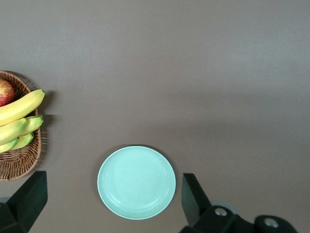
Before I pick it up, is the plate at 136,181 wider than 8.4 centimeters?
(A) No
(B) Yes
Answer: B
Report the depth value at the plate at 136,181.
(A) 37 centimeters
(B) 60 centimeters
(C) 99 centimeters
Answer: B
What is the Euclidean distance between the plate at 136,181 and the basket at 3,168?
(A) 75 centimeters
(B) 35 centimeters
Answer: B
